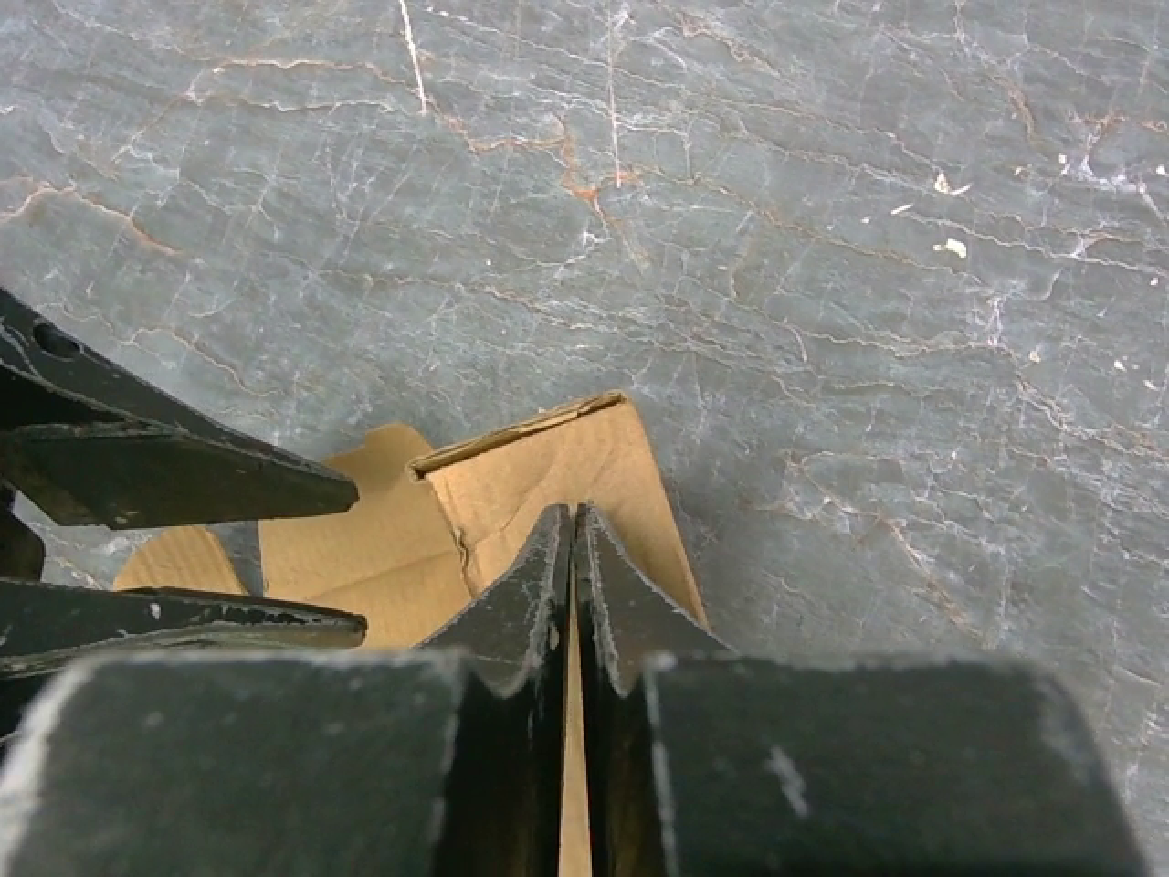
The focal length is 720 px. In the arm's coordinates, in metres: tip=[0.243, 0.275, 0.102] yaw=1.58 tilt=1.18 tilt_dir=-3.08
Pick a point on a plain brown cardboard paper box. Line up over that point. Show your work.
Plain brown cardboard paper box: pixel (404, 525)
Where the gripper would land: (609, 573)
Offset right in the image ≈ -0.069 m
Offset up in the image ≈ 0.017 m
Image right, in the arm's axes = (cos(yaw), sin(yaw)) = (cos(1.58), sin(1.58)) = (-0.009, 1.000)
Image up, in the arm's axes = (-sin(yaw), cos(yaw)) = (-1.000, -0.009)
Move = offset right * image right + offset up * image up = -0.069 * (-0.009, 1.000) + 0.017 * (-1.000, -0.009) = (-0.016, -0.069) m
Goal = tip + move = (0.243, 0.275) + (-0.016, -0.069) = (0.227, 0.206) m
Distance to move = sqrt((-0.016)^2 + (-0.069)^2) = 0.071 m
Lined up before moving (within 0.02 m)? 0.071 >= 0.02, so no
